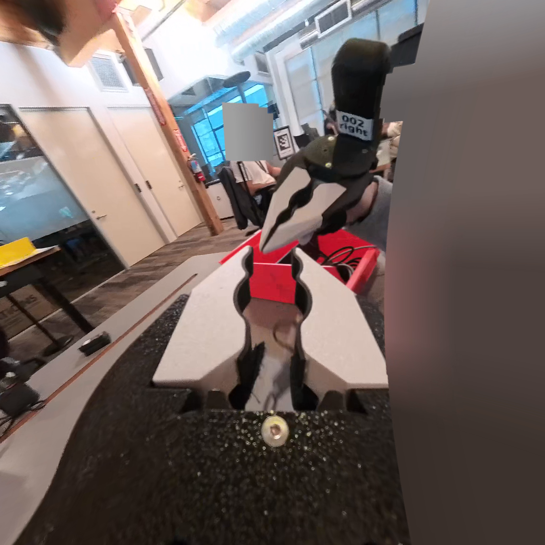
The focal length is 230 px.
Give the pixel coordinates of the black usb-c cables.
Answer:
(342,259)

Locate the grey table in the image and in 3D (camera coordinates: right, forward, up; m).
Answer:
(147, 306), at (-0.371, 0.679, -0.102)

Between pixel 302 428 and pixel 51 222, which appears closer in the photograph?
pixel 302 428

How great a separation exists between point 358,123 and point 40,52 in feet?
16.895

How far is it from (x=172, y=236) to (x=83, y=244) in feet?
4.976

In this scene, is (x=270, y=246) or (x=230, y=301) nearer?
(x=230, y=301)

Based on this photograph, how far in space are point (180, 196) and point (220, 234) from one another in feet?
5.990

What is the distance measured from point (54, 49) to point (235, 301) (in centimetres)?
538.7

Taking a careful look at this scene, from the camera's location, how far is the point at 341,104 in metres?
0.215

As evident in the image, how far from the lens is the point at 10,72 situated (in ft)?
9.277

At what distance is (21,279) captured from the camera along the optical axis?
51.74 inches

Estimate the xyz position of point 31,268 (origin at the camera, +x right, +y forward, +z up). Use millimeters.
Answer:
(-1427, 1356, 23)

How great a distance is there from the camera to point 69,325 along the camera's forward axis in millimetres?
2606

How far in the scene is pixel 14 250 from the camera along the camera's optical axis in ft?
4.808

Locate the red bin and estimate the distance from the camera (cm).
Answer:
(273,284), 45.3 cm

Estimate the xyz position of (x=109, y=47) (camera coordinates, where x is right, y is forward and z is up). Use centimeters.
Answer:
(-264.4, 370.7, 364.2)

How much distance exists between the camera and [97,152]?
3.645 meters

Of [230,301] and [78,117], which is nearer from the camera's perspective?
[230,301]

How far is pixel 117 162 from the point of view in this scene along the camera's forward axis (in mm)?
3907

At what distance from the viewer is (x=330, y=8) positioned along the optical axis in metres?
4.398
